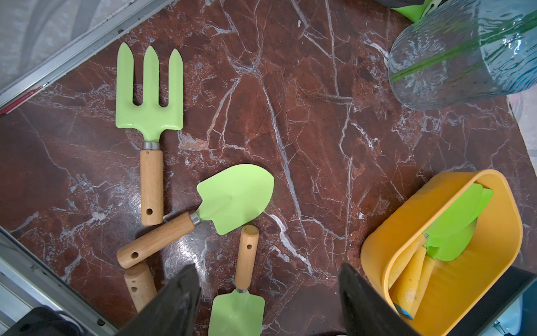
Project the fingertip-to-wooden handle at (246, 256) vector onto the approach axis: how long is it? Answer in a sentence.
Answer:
The axial distance from the jaws to the wooden handle at (246, 256) is 109 mm.
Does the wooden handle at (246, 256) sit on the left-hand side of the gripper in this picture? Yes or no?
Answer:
yes
